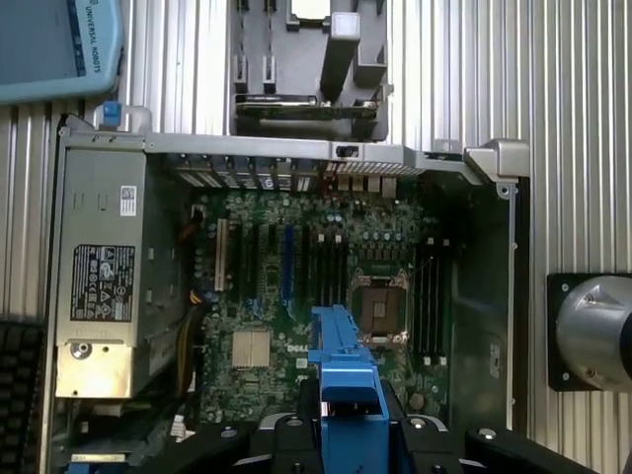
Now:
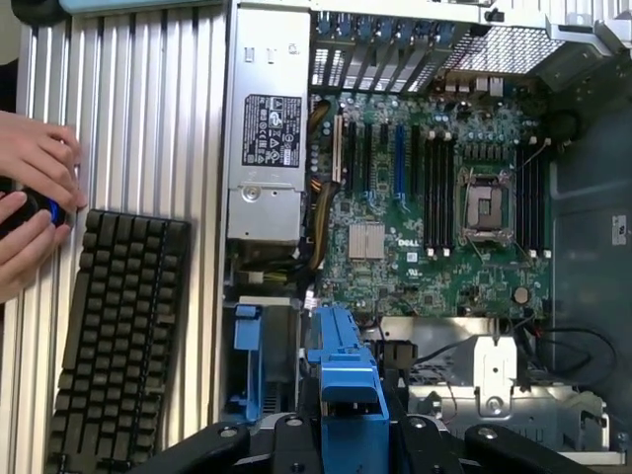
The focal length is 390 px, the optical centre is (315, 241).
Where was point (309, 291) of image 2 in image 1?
[178, 415]
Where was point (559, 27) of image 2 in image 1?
[425, 154]
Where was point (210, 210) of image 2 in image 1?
hidden
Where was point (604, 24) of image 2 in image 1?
[470, 155]
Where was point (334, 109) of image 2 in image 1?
[218, 212]
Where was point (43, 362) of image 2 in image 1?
out of view
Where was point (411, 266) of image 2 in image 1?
[300, 372]
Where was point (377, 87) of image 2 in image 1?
[264, 187]
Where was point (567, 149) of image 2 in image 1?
[464, 252]
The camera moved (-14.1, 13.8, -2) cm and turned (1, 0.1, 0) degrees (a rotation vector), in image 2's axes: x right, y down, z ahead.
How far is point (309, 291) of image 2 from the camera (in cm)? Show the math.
In image 1: (178, 415)
Lens distortion: small
With the camera's turn undone = (178, 415) rotated by (-1, -0.1, 0) degrees = (176, 423)
Parallax in x = 176 − 309 = -133 px
Pixels from centre = 176 − 315 = -139 px
Depth = (focal length × move right − pixels from centre × move ahead) / parallax = (390 × (-14.1) − (-139) × (-2)) / (-133) = (-5499 − 278) / (-133) = -5777 / (-133) = 43.4 cm
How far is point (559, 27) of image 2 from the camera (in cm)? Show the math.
In image 1: (425, 154)
Lens distortion: small
With the camera's turn undone = (425, 154) rotated by (-1, -0.1, 0) degrees = (424, 161)
Parallax in x = 424 − 559 = -135 px
Pixels from centre = 424 − 315 = 109 px
Depth = (focal length × move right − pixels from centre × move ahead) / parallax = (390 × (-14.1) − 109 × (-2)) / (-135) = (-5499 − (-218)) / (-135) = -5281 / (-135) = 39.1 cm
